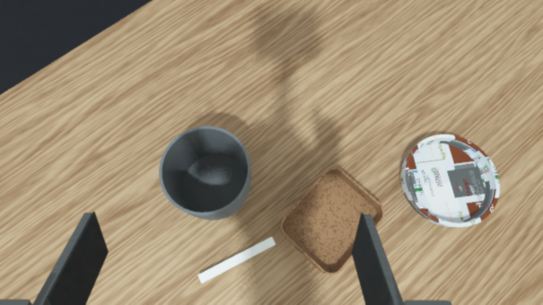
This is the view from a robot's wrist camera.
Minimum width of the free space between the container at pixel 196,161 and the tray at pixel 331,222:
1.8 inches
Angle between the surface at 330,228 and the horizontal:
0°
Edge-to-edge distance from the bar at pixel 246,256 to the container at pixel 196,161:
1.6 inches
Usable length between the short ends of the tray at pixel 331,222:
3.8 inches
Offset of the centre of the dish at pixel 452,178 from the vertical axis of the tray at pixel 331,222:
5.8 inches
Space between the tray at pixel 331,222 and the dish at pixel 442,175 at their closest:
1.4 inches
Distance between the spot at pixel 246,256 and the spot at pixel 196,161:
5.0 inches
